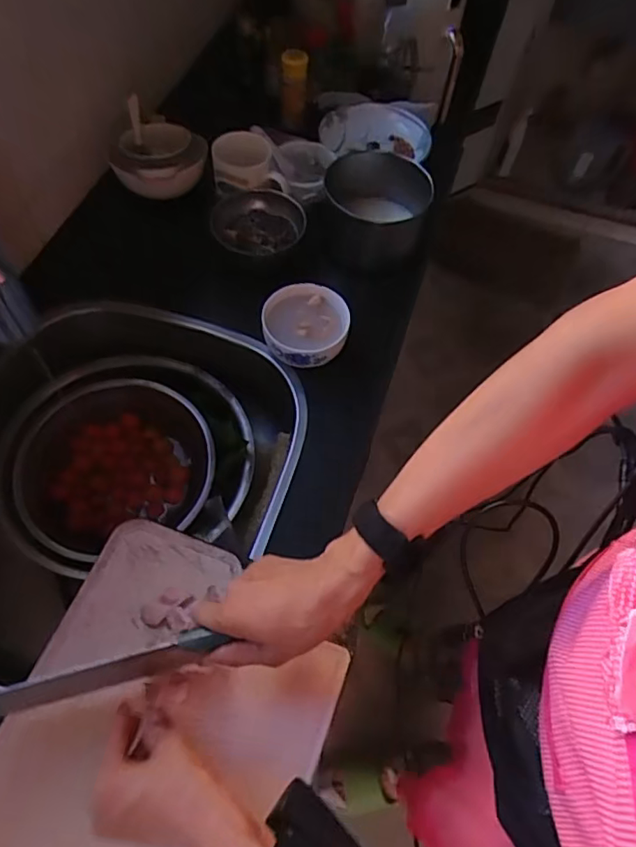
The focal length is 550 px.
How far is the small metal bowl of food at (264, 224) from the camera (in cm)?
71.8
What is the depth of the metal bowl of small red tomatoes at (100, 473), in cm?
67.5
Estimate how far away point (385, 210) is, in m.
0.701
